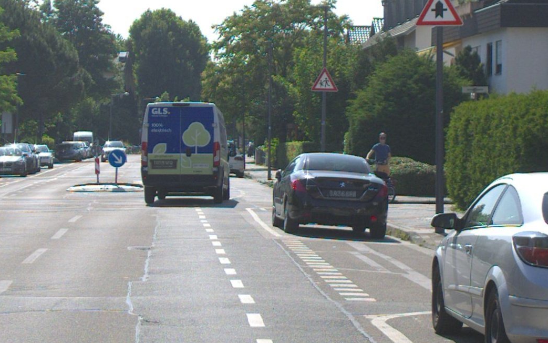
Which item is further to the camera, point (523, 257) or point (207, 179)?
point (207, 179)

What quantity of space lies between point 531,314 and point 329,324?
3.55 m

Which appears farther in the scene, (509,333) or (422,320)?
(422,320)

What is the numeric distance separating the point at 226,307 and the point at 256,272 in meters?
4.31

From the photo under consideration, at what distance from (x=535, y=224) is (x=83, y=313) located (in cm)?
475

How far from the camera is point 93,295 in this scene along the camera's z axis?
670 inches

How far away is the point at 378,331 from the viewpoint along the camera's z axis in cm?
1480

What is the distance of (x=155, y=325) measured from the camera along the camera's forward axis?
14908 millimetres

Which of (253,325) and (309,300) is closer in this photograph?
(253,325)

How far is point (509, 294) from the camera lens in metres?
12.5

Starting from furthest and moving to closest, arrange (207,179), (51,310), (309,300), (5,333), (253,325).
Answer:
(207,179)
(309,300)
(51,310)
(253,325)
(5,333)

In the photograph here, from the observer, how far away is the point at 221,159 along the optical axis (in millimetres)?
45169

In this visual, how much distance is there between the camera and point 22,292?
17.5m

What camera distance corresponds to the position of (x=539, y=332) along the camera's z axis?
1183cm

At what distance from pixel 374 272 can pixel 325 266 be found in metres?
0.84

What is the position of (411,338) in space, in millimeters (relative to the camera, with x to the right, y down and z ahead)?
(1086, 1308, 14323)

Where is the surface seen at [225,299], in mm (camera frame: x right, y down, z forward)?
(-462, 1195, 16938)

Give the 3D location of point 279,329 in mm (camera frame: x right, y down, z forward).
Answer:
(43, 1264, 14529)

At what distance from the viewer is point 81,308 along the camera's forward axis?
16083 mm

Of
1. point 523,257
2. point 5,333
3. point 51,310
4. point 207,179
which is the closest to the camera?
point 523,257

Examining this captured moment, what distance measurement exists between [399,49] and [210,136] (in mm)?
32154

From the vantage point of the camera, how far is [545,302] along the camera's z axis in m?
11.7

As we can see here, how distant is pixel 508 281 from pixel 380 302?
4667 mm
